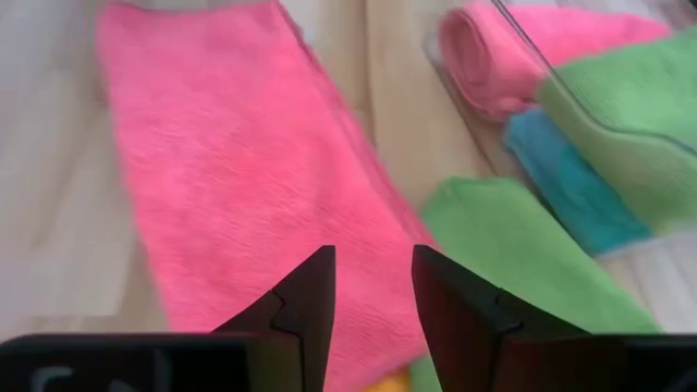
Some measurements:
the blue cloth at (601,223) sideways correction (inches) = 5 to the right
jaw tips to the pink towel at (257,183) forward along the approach axis (inches) = 5
forward reach from the gripper tips to the blue cloth (inches) = 3
